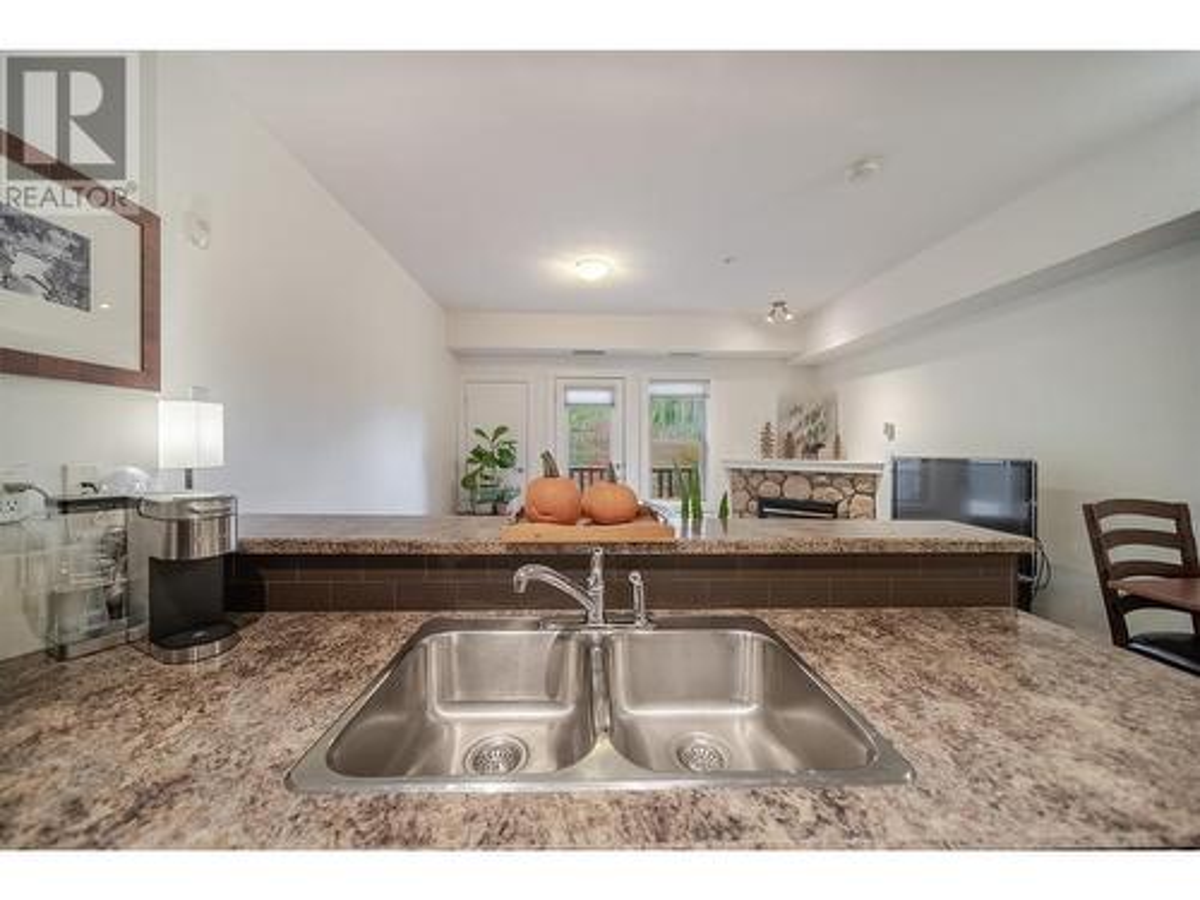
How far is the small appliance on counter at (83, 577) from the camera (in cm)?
87.8
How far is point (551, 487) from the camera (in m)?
1.117
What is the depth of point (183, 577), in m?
0.899
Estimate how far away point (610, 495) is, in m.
1.126
